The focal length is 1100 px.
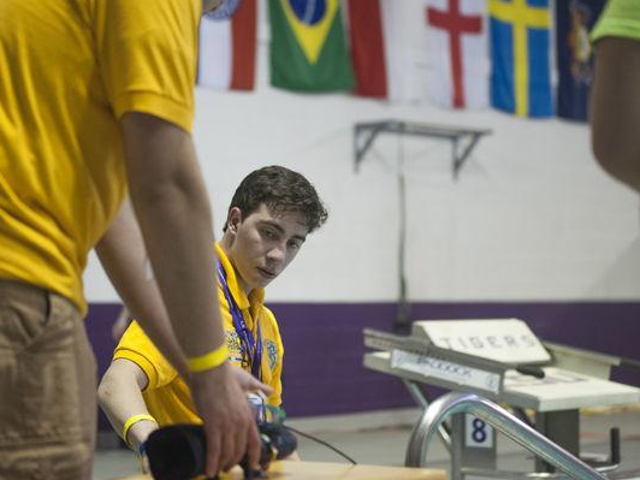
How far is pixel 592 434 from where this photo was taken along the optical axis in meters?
7.66

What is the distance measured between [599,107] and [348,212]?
7113 mm

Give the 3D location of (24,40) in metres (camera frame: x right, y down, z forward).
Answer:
(-0.39, -0.26, 1.44)

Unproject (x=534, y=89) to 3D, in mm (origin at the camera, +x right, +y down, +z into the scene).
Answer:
(1842, -1290, 9476)

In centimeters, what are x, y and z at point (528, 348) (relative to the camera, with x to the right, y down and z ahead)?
(93, 48, 493)

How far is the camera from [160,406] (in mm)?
2520

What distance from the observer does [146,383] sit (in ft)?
7.73

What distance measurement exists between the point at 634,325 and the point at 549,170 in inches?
73.2

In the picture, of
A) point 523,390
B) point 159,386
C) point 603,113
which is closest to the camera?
point 603,113

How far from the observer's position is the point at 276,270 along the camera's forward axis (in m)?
2.72

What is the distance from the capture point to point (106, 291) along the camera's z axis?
708 centimetres

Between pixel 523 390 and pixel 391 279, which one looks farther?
pixel 391 279

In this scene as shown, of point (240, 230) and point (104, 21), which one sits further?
point (240, 230)

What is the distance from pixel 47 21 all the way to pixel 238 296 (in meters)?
1.30

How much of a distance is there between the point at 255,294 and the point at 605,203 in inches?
314

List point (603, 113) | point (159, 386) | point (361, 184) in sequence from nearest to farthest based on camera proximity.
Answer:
point (603, 113), point (159, 386), point (361, 184)

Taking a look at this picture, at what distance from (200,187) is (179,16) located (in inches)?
8.6

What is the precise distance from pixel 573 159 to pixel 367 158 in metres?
2.40

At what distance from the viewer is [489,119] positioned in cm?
923

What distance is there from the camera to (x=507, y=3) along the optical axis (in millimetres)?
9238

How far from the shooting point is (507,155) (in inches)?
370

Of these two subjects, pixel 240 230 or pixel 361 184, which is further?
pixel 361 184

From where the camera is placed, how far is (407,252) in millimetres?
8731
